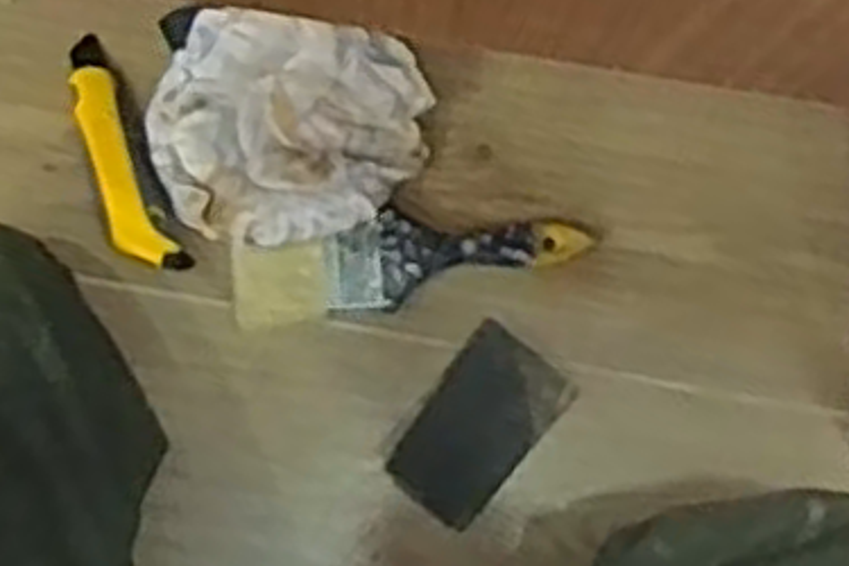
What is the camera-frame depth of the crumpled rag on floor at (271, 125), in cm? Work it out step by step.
Edge pixels: (143, 113), (432, 111)
Actual size across the view ~ 18.3 cm
Size in the image = sqrt((432 - 143)**2 + (113 - 111)**2) = 289 px
Focal length ~ 1470 px
Depth = focal length * actual size / size in the image = 1470 * 18.3 / 289 = 93.1 cm
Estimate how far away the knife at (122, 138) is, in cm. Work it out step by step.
Edge pixels: (84, 33), (176, 271)
Actual size across the view ~ 16.3 cm
Size in the image = sqrt((176 - 84)**2 + (271 - 33)**2) = 255 px
Depth = focal length * actual size / size in the image = 1470 * 16.3 / 255 = 94.0 cm
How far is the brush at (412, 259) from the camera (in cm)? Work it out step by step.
Edge pixels: (234, 314), (597, 233)
Actual size across the view ~ 23.3 cm
Size in the image = sqrt((597 - 234)**2 + (314 - 233)**2) = 372 px
Depth = focal length * actual size / size in the image = 1470 * 23.3 / 372 = 92.1 cm
